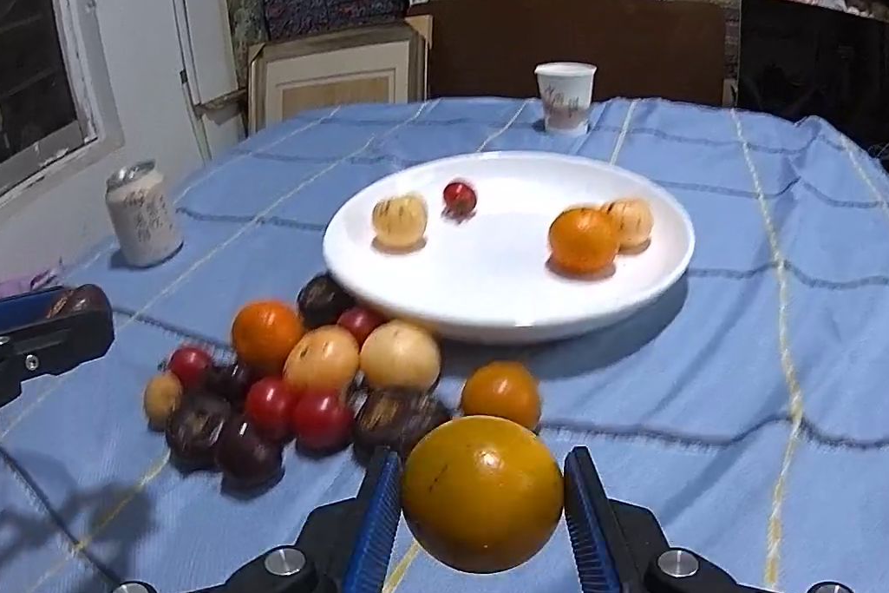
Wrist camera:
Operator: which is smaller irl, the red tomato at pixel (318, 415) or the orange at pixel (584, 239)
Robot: The red tomato.
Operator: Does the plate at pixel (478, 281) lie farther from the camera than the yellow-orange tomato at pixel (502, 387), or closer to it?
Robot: Farther.
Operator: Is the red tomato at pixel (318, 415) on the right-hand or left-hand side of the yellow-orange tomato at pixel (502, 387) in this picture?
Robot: Left.
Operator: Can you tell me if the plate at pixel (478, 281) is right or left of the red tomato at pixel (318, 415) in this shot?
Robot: Right.
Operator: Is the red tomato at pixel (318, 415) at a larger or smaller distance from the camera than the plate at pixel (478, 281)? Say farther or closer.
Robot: Closer.
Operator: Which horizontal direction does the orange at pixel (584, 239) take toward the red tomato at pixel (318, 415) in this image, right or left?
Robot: Left.
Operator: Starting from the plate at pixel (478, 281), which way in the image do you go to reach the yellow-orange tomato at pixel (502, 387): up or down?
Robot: Down.
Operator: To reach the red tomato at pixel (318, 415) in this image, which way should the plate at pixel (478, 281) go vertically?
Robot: Down.
